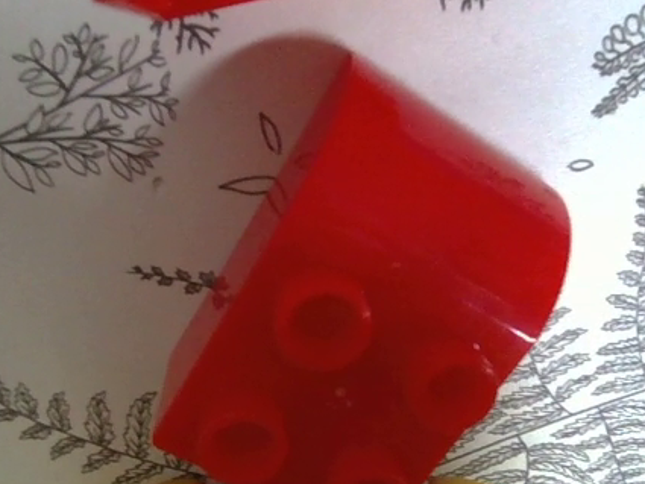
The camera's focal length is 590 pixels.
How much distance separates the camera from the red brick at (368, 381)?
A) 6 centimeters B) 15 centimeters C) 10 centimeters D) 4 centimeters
A) 6 centimeters
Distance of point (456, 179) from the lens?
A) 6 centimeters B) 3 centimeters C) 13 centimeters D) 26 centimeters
A) 6 centimeters
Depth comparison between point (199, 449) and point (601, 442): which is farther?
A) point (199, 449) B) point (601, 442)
B) point (601, 442)
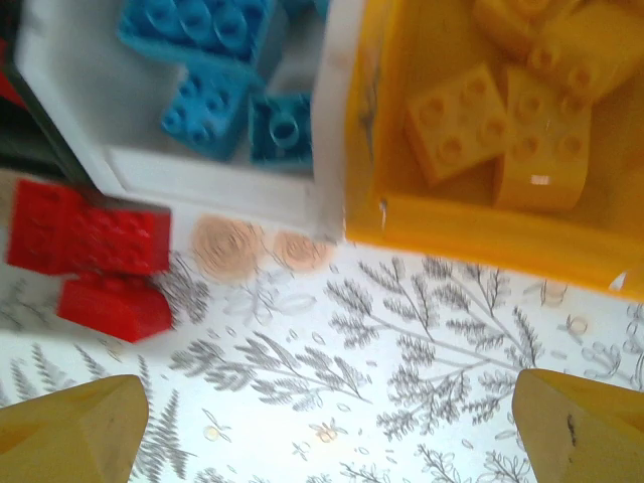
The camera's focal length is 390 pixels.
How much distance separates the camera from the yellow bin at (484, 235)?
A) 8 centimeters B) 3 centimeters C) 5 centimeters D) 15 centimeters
D) 15 centimeters
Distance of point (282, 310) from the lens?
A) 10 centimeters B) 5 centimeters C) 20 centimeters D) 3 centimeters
C) 20 centimeters
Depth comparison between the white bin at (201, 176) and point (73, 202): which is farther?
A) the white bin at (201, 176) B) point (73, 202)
B) point (73, 202)
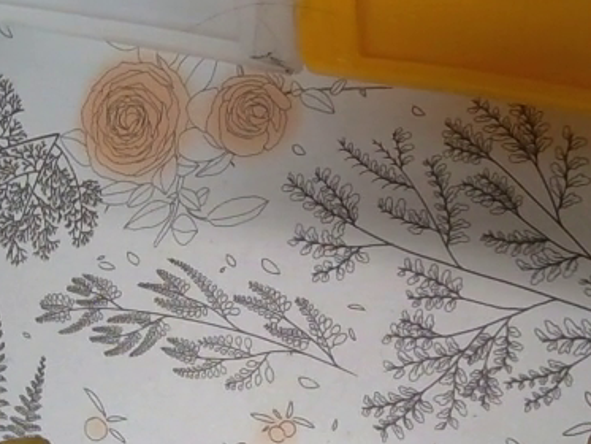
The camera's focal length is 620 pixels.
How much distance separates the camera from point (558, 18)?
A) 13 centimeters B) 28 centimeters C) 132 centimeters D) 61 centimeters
A) 13 centimeters
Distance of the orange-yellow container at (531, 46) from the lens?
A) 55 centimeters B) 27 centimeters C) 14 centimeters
C) 14 centimeters
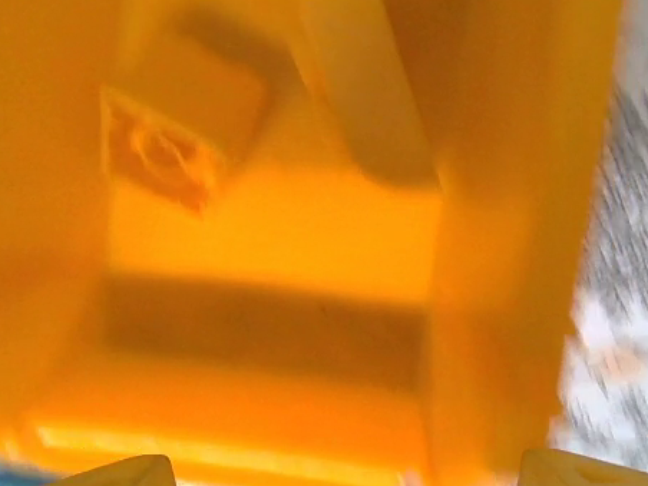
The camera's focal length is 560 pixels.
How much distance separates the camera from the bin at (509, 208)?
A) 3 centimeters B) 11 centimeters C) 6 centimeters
B) 11 centimeters
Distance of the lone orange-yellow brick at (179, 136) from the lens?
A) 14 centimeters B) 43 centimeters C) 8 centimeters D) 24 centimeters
A) 14 centimeters
